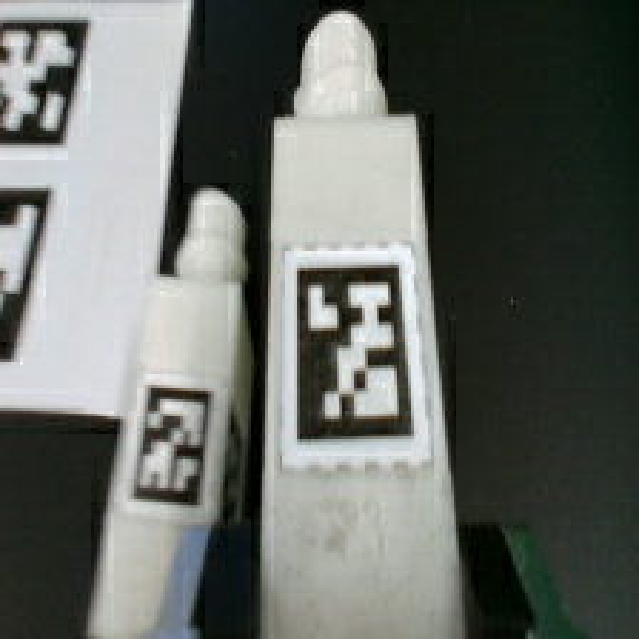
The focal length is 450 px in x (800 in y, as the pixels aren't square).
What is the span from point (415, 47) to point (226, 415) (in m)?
0.148

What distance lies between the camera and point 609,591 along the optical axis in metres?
0.149

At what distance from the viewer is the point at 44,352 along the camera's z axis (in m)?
0.174

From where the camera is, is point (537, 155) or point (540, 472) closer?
point (540, 472)

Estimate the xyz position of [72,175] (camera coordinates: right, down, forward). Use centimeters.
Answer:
(-11.1, -3.5, 20.0)

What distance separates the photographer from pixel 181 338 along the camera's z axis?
143 millimetres

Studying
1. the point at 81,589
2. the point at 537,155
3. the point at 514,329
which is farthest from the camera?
the point at 537,155

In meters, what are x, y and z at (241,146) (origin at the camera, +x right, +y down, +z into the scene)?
(-0.038, -0.043, 0.207)

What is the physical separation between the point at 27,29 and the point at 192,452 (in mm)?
171

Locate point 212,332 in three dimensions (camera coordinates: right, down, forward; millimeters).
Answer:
(-36, 3, 144)

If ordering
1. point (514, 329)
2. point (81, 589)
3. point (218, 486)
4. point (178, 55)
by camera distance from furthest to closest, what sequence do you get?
point (178, 55), point (514, 329), point (81, 589), point (218, 486)

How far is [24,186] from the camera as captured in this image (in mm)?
196

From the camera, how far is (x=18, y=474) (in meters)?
0.162

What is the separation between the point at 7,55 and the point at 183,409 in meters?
0.159

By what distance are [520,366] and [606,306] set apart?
4.0 cm

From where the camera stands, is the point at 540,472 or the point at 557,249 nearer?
the point at 540,472

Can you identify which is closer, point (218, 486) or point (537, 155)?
point (218, 486)

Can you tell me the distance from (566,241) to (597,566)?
7.6 centimetres

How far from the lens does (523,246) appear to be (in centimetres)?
18.9

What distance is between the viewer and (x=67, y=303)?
181 millimetres

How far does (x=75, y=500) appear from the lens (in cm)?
16.0

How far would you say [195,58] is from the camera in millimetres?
224

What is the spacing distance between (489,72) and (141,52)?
170 mm
